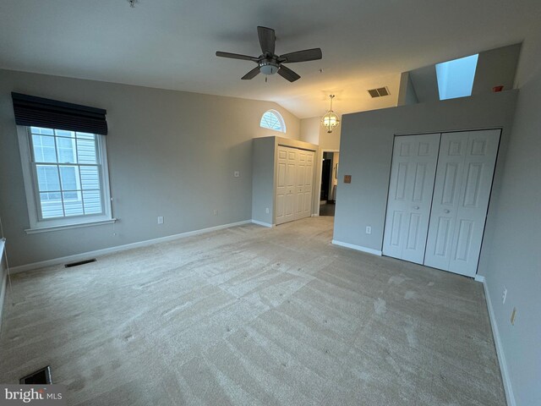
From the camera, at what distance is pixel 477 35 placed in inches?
103

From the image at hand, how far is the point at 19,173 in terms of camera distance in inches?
112

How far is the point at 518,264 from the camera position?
5.72 ft

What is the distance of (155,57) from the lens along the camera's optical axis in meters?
2.79

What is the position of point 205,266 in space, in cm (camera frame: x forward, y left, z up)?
(322, 97, -94)

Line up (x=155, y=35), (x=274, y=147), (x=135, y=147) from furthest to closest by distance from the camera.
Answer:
(x=274, y=147) > (x=135, y=147) > (x=155, y=35)

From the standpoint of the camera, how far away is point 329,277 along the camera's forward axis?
9.74ft

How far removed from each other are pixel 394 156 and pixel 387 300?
231cm

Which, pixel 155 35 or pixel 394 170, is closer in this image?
pixel 155 35

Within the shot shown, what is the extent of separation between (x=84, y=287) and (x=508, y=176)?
520cm

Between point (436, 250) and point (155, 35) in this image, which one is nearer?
point (155, 35)

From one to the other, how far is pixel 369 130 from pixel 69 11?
13.1ft

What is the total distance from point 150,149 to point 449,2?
14.4 ft

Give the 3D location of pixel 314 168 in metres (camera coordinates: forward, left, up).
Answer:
(6.61, -1.36, 1.05)

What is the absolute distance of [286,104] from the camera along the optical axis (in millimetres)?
6172

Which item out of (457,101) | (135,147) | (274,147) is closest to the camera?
(457,101)

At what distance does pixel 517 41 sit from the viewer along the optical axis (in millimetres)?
2889

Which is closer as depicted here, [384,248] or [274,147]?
[384,248]

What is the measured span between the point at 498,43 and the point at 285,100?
157 inches

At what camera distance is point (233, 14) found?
7.01 feet

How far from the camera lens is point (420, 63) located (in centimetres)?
341

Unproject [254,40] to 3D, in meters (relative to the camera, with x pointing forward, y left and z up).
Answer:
(2.62, 0.19, 1.98)

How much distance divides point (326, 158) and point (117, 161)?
23.7 feet
